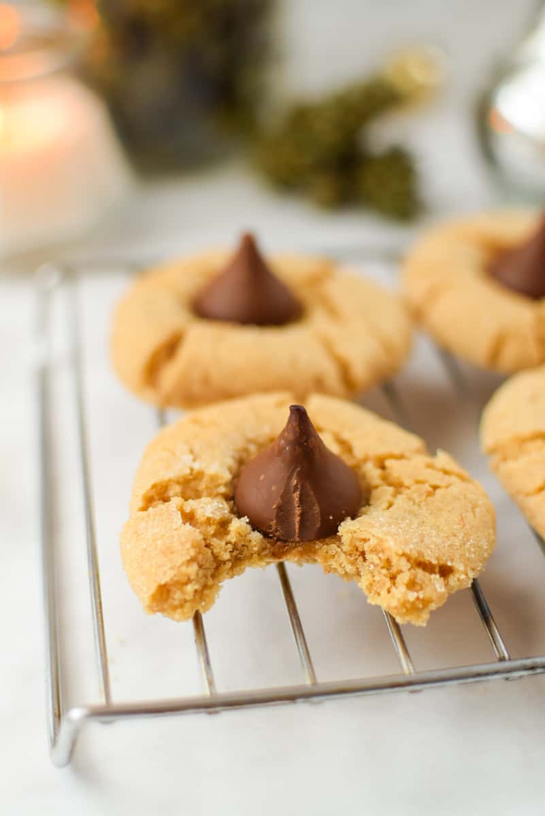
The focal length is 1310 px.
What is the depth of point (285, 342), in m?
0.26
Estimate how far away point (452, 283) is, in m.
0.28
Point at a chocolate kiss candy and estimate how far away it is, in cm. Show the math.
Location: (297, 485)
Edges: (292, 539), (302, 405)
Size in the image = sqrt((302 - 292)**2 + (539 - 405)**2) = 134 px
Physical size ~ 2.2 cm
Depth = focal length * physical size / size in the image = 1310 * 2.2 / 134 = 21.5 cm
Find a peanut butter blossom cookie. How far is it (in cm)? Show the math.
Location: (300, 507)
Edges: (134, 498), (492, 514)
Size in the image = sqrt((492 - 134)**2 + (514 - 498)**2) = 358 px
Physical size ~ 6.0 cm
Depth = focal length * physical size / size in the image = 1310 * 6.0 / 358 = 22.0 cm
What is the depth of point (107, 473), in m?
0.26
